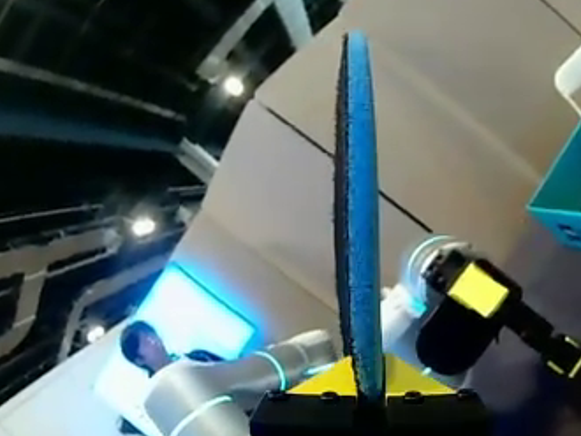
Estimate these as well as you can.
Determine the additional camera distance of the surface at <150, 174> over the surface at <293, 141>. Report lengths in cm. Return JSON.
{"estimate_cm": 406}

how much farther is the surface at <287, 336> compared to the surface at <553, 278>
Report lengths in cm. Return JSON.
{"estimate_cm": 149}

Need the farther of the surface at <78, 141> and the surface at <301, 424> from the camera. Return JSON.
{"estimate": "surface at <78, 141>"}

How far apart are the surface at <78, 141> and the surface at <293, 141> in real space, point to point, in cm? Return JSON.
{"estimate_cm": 374}

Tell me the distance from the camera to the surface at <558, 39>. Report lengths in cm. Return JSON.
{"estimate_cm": 141}

